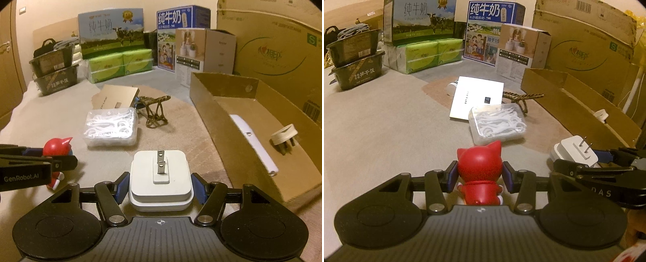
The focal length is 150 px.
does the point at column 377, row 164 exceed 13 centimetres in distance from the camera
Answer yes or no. Yes
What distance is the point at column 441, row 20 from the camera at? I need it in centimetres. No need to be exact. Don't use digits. Forty-six centimetres
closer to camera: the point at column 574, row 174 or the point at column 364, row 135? The point at column 574, row 174
